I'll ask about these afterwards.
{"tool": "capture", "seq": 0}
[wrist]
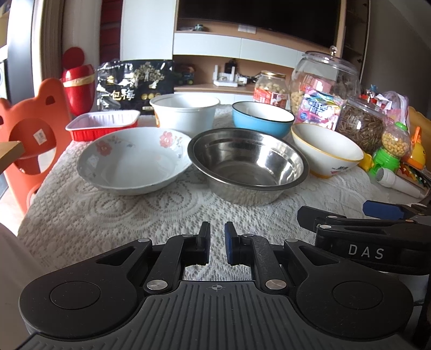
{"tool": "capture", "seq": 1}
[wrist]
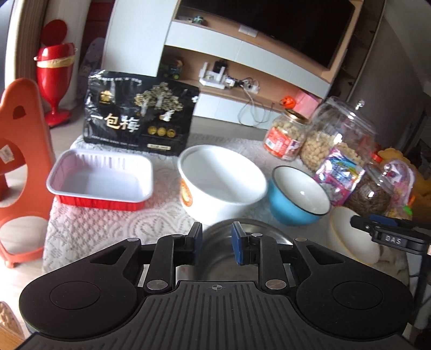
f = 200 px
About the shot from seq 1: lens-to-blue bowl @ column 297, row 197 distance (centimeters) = 43
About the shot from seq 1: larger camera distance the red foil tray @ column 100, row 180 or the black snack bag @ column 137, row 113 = black snack bag
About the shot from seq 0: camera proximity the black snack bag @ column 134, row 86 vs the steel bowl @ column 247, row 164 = steel bowl
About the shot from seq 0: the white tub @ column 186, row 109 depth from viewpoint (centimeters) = 34
